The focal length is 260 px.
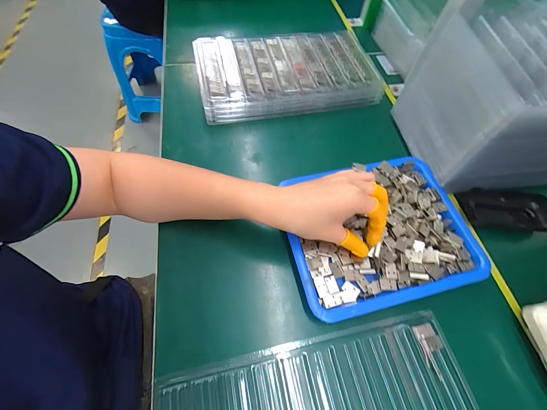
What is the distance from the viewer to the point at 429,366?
26.1 cm

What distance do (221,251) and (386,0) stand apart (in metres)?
0.58

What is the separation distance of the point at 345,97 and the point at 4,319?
1.551ft

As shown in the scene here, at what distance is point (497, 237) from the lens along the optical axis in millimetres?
340

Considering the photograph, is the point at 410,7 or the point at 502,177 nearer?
the point at 502,177

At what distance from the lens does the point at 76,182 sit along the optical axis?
0.26 meters

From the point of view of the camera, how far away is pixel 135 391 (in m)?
0.36

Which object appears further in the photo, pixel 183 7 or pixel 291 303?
pixel 183 7

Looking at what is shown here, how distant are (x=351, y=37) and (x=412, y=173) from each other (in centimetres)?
30.3

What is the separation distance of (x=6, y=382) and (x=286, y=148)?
0.37 metres

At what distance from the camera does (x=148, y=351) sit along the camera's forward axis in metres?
0.41

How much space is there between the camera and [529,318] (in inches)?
10.59

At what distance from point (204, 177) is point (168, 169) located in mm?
45

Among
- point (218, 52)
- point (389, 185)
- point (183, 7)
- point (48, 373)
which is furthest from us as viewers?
point (183, 7)

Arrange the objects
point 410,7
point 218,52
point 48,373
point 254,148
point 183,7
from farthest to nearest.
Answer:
point 183,7 → point 410,7 → point 218,52 → point 254,148 → point 48,373

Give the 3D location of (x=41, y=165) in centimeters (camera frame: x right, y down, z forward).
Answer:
(-20.4, -3.5, 23.2)

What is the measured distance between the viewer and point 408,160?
360 millimetres

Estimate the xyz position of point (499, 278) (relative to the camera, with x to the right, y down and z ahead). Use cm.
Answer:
(25.5, 8.4, 29.7)

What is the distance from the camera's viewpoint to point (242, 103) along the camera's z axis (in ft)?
1.30

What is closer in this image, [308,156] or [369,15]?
[308,156]

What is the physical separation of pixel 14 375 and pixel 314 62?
0.52 m

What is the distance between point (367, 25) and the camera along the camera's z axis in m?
0.58

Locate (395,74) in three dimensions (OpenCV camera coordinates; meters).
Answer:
(0.234, -0.249, 0.503)
